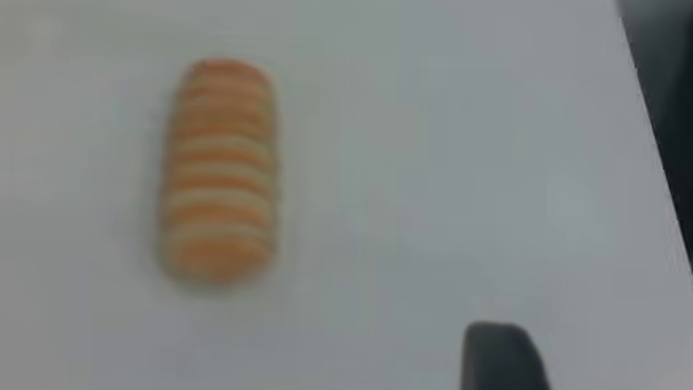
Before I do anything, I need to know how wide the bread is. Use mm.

59

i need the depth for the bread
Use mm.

485

